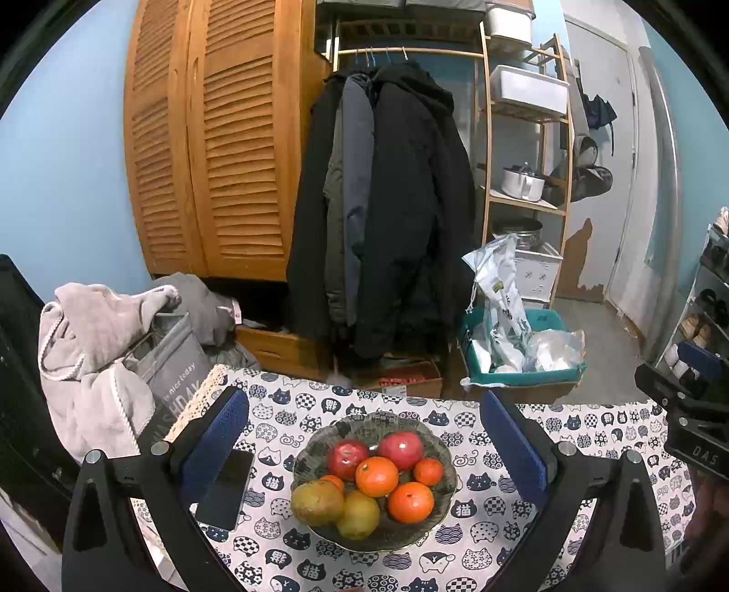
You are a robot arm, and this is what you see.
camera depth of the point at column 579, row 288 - 59.4 inches
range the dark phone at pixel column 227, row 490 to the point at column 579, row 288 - 83.8 inches
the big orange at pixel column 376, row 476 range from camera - 13.0 inches
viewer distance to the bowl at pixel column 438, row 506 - 12.5 inches
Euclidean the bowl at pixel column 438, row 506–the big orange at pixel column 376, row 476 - 4.2 inches
